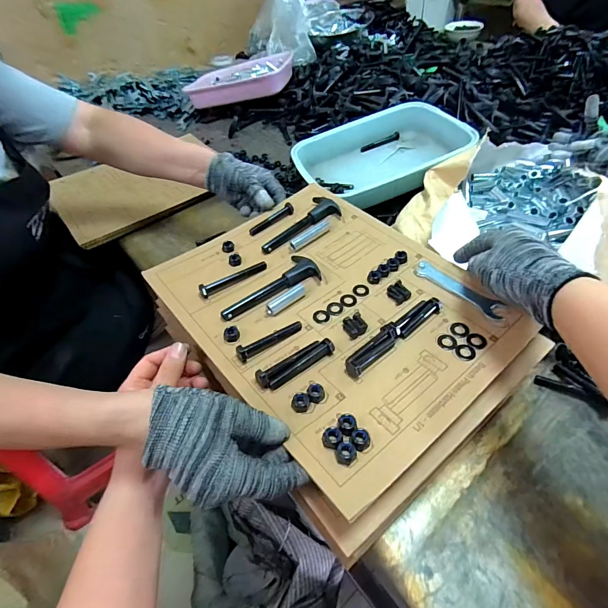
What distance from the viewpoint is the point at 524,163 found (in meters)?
0.697

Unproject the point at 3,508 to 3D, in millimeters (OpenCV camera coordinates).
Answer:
(-820, 558, 985)

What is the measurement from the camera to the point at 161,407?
26.3cm

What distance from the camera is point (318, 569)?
2.430 ft

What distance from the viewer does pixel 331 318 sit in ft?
1.332

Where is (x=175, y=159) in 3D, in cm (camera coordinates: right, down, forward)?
(-20.0, -22.7, 56.3)

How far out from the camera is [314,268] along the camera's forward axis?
44.3 centimetres

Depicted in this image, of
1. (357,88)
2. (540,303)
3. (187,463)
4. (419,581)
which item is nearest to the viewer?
(187,463)

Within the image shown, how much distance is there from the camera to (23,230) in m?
0.554

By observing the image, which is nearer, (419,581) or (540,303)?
(540,303)

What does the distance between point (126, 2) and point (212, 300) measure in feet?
4.448

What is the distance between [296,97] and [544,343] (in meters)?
0.930

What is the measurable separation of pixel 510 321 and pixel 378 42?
1.193m

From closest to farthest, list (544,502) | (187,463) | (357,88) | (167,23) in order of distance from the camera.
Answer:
(187,463) → (544,502) → (357,88) → (167,23)

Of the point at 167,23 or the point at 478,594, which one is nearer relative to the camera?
the point at 478,594

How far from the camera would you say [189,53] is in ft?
4.493

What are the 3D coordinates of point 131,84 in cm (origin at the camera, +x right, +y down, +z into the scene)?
(-55.7, -71.0, 116.5)

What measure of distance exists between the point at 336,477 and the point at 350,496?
1.7 cm

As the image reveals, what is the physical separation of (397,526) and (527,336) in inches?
9.06

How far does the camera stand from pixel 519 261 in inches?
12.33

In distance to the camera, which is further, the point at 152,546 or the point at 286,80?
the point at 286,80

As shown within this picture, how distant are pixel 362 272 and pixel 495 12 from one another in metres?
2.469

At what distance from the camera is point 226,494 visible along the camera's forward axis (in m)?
0.248
